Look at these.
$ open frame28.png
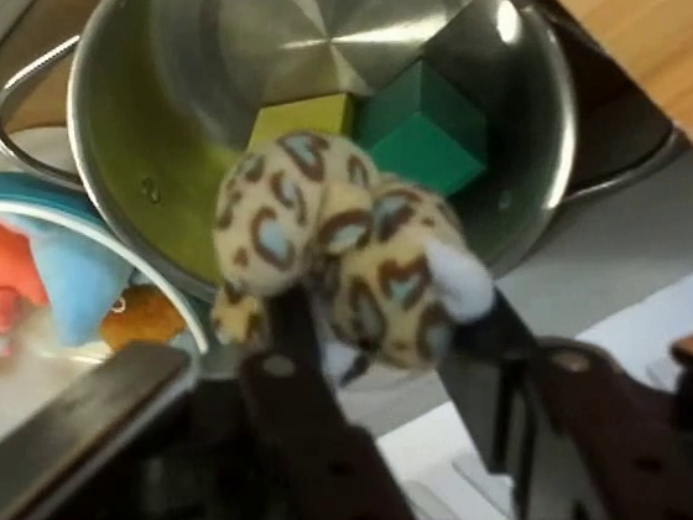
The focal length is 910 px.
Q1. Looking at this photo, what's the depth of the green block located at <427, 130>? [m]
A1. 0.263 m

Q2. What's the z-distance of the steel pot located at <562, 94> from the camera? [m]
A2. 0.224 m

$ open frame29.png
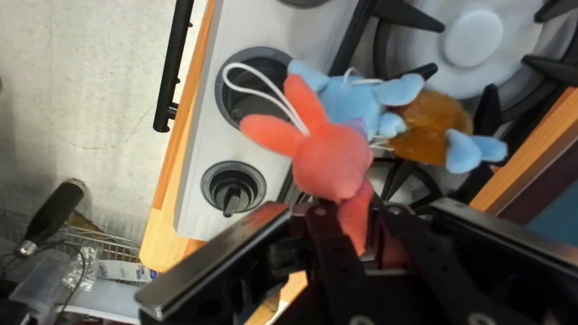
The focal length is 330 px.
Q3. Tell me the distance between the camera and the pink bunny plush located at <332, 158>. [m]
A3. 0.142 m

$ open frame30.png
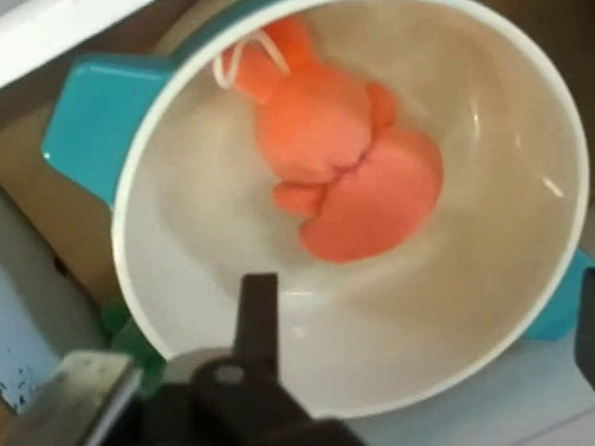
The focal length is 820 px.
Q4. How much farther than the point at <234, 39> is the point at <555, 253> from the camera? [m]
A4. 0.034 m

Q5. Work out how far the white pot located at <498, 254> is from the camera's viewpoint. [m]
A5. 0.241 m

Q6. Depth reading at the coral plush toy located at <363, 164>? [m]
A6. 0.220 m

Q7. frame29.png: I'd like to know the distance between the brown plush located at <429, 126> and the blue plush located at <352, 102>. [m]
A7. 0.042 m

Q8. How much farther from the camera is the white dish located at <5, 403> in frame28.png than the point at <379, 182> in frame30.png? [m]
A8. 0.129 m

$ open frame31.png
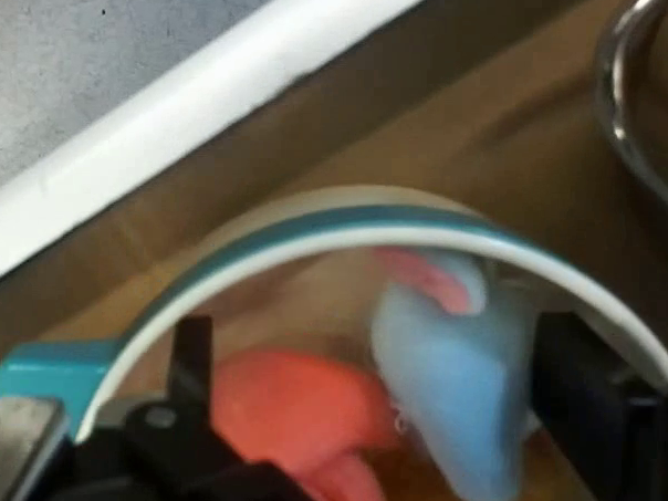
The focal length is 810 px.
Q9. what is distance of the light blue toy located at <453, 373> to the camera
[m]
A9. 0.156 m

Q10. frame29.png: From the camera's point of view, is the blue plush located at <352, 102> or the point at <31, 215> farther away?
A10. the point at <31, 215>

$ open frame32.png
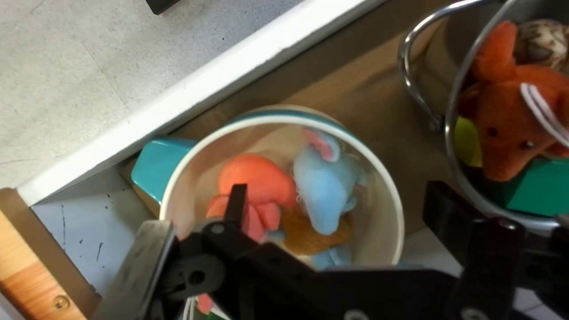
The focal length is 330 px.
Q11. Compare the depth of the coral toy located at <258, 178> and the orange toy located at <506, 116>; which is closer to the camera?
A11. the orange toy

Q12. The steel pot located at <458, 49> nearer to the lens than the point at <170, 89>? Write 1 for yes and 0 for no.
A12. 0

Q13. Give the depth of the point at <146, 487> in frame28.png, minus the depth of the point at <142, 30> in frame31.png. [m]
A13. -0.549 m

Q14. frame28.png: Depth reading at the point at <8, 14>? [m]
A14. 0.270 m

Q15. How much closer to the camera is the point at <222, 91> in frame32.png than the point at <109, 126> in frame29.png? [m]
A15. 0.705 m

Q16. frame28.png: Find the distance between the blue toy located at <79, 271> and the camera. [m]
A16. 0.287 m

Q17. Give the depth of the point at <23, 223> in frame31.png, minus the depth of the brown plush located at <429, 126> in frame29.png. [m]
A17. -0.042 m

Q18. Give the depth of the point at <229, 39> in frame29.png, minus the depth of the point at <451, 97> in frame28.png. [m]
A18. -0.085 m

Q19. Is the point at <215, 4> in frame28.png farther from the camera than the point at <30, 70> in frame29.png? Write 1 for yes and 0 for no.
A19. 0

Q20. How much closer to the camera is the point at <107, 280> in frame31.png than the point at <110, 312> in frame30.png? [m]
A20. 0.071 m

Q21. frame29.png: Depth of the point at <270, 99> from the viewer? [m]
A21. 0.187 m

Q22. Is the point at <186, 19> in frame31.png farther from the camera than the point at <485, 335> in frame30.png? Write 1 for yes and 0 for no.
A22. 1

